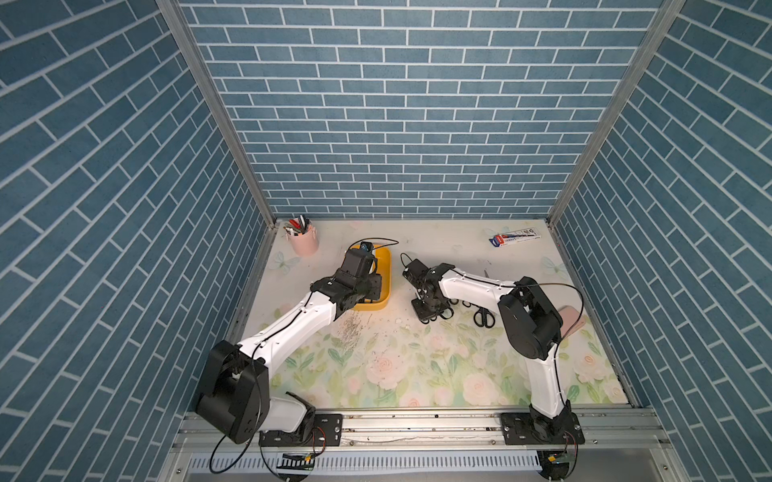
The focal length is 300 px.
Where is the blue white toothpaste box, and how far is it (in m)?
(519, 235), 1.167 m
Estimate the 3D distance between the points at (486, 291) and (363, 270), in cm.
27.0
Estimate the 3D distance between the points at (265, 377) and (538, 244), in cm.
106.8
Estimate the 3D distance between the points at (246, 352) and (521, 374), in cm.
73.2
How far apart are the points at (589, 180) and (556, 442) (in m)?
0.832
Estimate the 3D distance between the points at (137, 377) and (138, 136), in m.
0.515
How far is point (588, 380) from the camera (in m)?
0.838
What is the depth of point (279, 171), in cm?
109.1
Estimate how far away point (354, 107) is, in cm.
90.7
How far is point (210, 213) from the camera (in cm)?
88.2
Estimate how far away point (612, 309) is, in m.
0.936
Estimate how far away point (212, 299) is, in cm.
89.0
